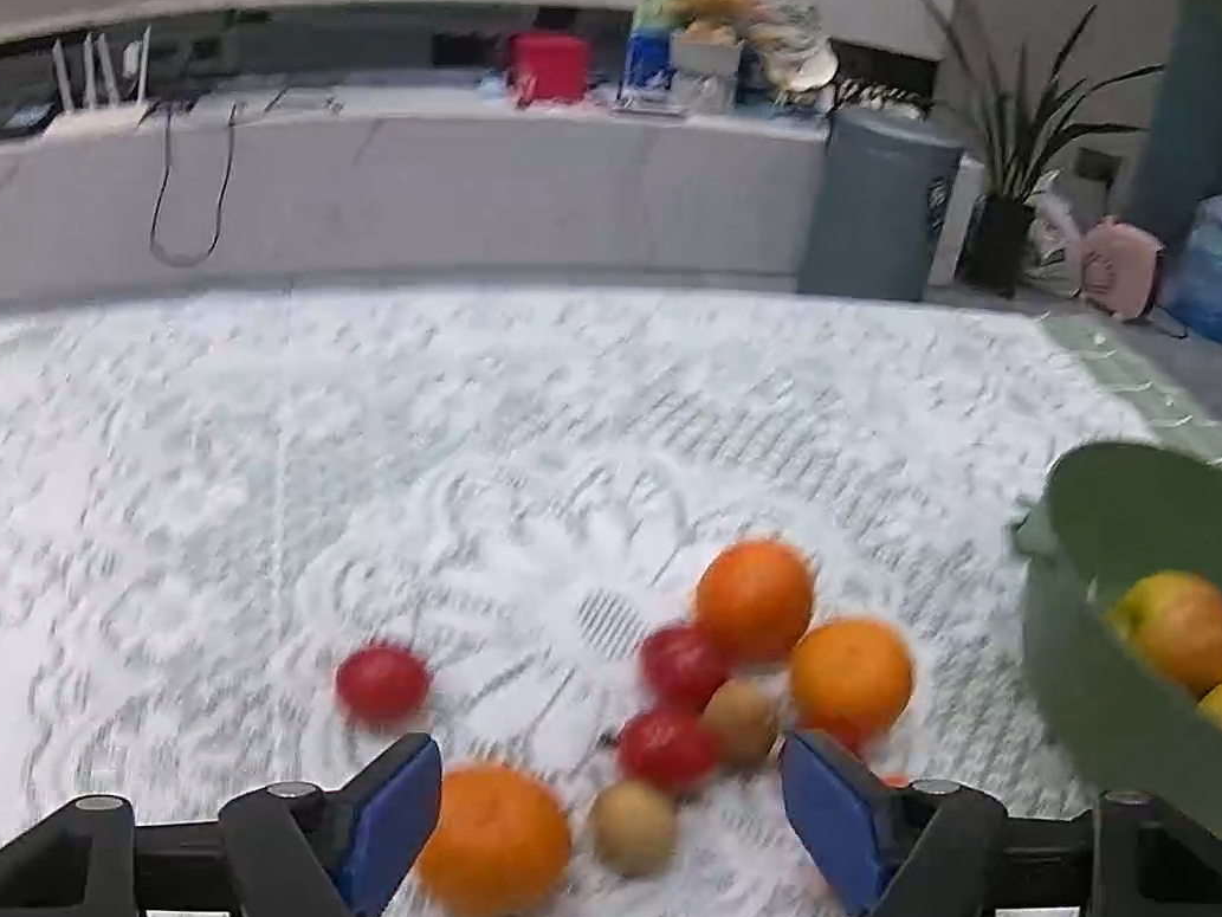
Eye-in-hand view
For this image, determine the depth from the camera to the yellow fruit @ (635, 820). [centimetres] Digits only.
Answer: 25.1
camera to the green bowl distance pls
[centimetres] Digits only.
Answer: 36.2
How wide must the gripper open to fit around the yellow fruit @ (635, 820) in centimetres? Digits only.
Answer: 2.6
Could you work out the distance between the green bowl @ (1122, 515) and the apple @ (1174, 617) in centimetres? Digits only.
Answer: 7.2
